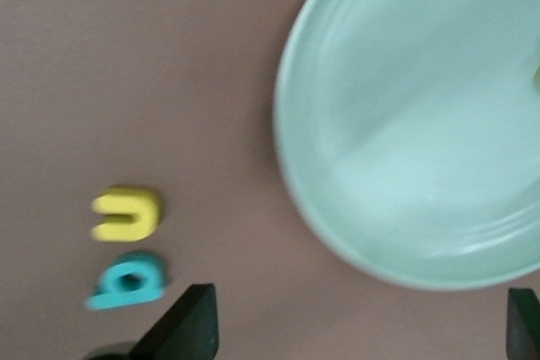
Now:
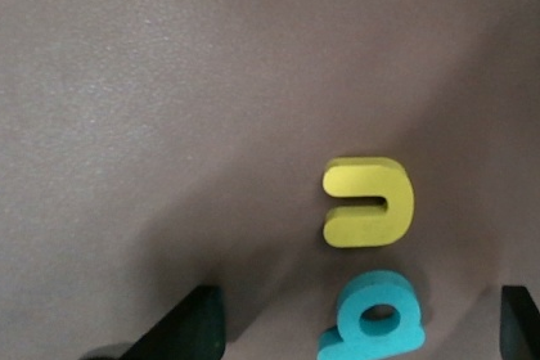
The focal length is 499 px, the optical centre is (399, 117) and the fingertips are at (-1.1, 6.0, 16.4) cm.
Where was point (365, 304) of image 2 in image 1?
[121, 273]
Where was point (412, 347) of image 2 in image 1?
[151, 299]
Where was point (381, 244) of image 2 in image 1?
[132, 240]
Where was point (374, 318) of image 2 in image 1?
[128, 281]
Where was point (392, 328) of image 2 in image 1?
[140, 287]
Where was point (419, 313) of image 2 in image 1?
[161, 279]
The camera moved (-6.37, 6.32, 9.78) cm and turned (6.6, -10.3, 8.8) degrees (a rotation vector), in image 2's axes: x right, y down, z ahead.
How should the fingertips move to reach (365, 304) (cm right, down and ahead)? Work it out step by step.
Match in image 1: (121, 273)
Lens distortion: small
With the camera's turn undone = (121, 273) rotated by (-6.6, 10.3, -8.8) degrees = (249, 358)
Shift in x = 249 - 365 = -116 px
Pixels from centre = 249 - 399 = -150 px
Depth = (focal length * move right - pixels from centre * move ahead) / shift = (499 * (-6.37) - (-150) * 9.78) / (-116) = (-3178.63 - (-1467)) / (-116) = -1711.63 / (-116) = 14.8 cm
Right of the camera = (x - centre x) * depth / focal length = (365 - 399) * 14.8 / 499 = -1.0 cm
Down from the camera = (y - centre y) * depth / focal length = (304 - 117) * 14.8 / 499 = 5.5 cm
Offset = (right, down, depth) - fingertips = (-1.0, 5.5, 14.8) - (-1.1, 6.0, 16.4) = (0.1, -0.5, -1.6) cm
Is that point where the fingertips would close? yes
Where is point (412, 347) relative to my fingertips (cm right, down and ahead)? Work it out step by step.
Match in image 1: (151, 299)
Lens distortion: small
With the camera's turn undone = (151, 299) rotated by (-6.6, 10.3, -8.8) degrees = (278, 382)
Shift in x = 278 - 412 = -134 px
Pixels from centre = 278 - 399 = -121 px
Depth = (focal length * move right - pixels from centre * move ahead) / shift = (499 * (-6.37) - (-121) * 9.78) / (-134) = (-3178.63 - (-1183.38)) / (-134) = -1995.25 / (-134) = 14.9 cm
Right of the camera = (x - centre x) * depth / focal length = (412 - 399) * 14.9 / 499 = 0.4 cm
Down from the camera = (y - centre y) * depth / focal length = (347 - 117) * 14.9 / 499 = 6.9 cm
Offset = (right, down, depth) - fingertips = (0.4, 6.9, 14.9) - (-1.1, 6.0, 16.4) = (1.5, 0.9, -1.5) cm
Is that point where the fingertips would close? yes
